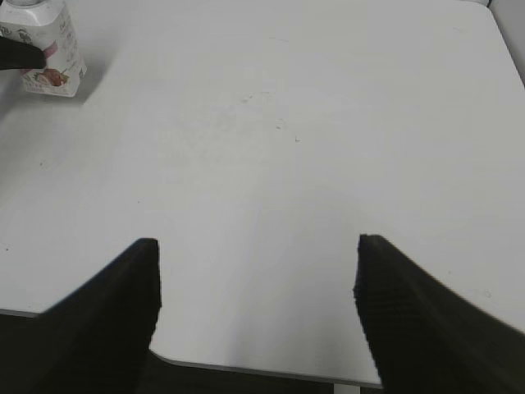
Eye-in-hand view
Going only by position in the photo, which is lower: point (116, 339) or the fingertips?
Point (116, 339).
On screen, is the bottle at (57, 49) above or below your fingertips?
Above.
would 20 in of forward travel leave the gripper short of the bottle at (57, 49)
Nope.
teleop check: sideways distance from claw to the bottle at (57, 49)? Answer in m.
Left: 0.204 m.
